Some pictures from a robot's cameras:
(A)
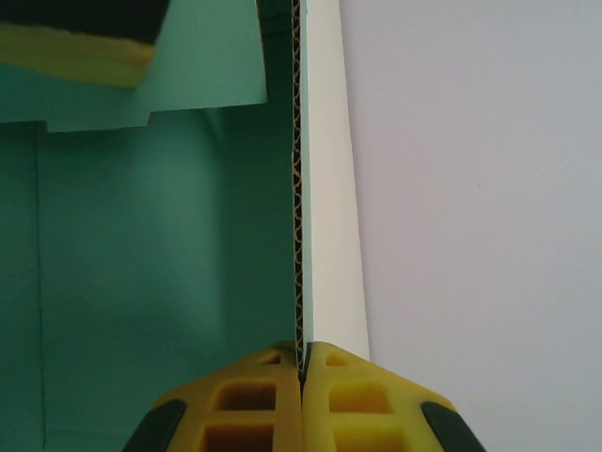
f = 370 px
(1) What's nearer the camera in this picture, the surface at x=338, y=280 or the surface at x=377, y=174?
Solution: the surface at x=338, y=280
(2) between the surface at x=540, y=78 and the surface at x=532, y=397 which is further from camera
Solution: the surface at x=532, y=397
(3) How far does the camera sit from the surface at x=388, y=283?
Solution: 23.2 inches
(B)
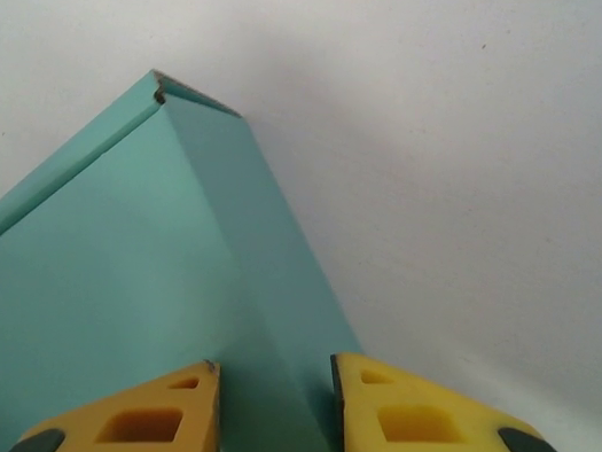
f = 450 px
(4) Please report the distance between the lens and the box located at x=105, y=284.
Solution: 4.0 inches
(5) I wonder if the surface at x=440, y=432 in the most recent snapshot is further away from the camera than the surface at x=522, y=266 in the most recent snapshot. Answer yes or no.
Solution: no
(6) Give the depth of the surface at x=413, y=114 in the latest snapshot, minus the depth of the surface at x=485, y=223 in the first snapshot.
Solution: -15.6 inches
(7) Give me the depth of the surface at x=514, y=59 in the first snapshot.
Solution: 17.7 inches
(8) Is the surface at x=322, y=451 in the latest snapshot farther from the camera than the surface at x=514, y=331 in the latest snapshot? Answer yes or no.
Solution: no
